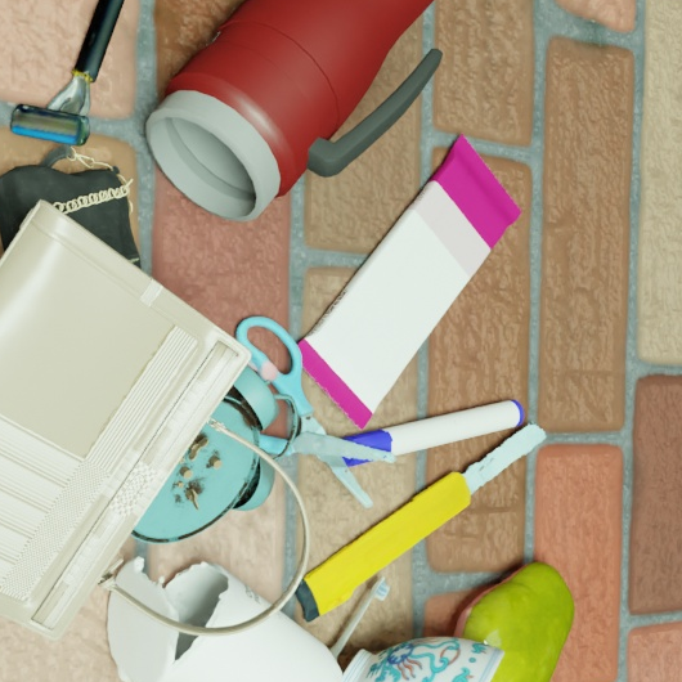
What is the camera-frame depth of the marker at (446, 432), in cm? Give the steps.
Opposite edges: (361, 444), (523, 408)
Actual span parallel to the image plane ≈ 10.6 cm
Span in the image = √((523 − 361)² + (444 − 408)²) = 166 px
Focal length ≈ 1180 px
Depth = focal length × actual span ÷ span in the image = 1180 × 10.6 ÷ 166 = 75.3 cm
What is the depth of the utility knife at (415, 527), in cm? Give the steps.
Opposite edges: (300, 606), (541, 429)
Actual span parallel to the image plane ≈ 19.2 cm
Span in the image = √((541 − 300)² + (606 − 429)²) = 299 px
Depth = focal length × actual span ÷ span in the image = 1180 × 19.2 ÷ 299 = 75.8 cm
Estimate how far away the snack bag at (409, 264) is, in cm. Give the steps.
Opposite edges: (490, 169), (325, 393)
Actual span parallel to the image plane ≈ 17.5 cm
Span in the image = √((490 − 325)² + (393 − 169)²) = 278 px
Depth = focal length × actual span ÷ span in the image = 1180 × 17.5 ÷ 278 = 74.3 cm
